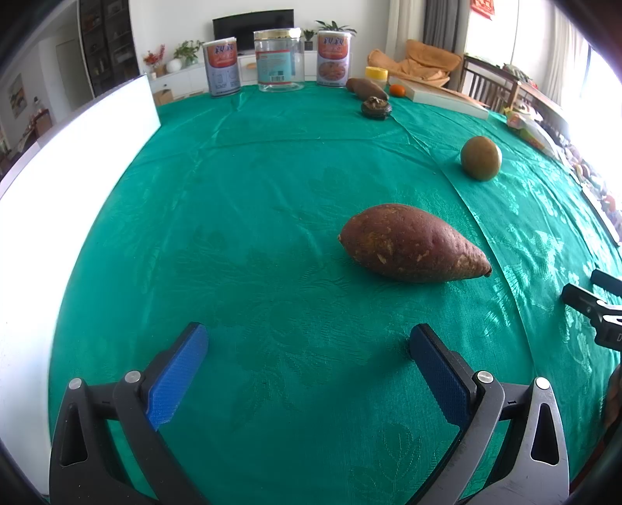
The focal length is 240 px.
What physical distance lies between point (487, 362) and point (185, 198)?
0.242 metres

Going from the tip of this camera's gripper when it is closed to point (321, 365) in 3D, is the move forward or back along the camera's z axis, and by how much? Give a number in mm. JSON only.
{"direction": "back", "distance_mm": 27}

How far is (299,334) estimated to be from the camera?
11.3cm

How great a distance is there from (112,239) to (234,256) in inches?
4.71

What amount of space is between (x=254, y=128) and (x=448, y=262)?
9.88 inches

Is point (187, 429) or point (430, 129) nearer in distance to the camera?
point (187, 429)

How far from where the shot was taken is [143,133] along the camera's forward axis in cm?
24.7

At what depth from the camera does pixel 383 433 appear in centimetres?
8.3

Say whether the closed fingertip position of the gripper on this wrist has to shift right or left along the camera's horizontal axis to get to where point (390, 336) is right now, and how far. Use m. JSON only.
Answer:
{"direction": "right", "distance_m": 0.042}

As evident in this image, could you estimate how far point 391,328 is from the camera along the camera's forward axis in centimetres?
11.4

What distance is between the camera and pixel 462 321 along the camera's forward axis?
0.371 ft

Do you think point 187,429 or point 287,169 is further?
point 287,169

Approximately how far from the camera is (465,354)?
10.2cm

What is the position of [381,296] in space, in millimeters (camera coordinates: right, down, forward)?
(40, 21, 125)

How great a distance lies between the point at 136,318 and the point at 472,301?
0.667 feet

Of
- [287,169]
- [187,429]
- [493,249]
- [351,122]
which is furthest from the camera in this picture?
[351,122]

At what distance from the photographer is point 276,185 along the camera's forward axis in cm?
18.1

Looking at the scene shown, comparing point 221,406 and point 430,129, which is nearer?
point 221,406

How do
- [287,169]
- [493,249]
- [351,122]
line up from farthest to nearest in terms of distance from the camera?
[351,122] > [287,169] > [493,249]

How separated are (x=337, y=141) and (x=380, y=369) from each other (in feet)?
0.706

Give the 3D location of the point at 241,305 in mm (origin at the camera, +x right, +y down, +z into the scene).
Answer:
(-35, 26, 122)

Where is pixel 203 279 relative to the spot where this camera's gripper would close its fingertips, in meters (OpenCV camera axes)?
(-0.061, -0.022, 0.000)

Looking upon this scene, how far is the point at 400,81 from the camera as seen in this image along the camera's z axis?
0.378 metres

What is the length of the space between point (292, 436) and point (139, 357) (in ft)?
0.297

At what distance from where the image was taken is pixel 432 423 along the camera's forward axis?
8.2 centimetres

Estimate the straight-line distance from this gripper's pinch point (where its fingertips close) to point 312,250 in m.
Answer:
0.041

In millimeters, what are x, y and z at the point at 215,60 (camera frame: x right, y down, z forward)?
(-166, -355, 299)
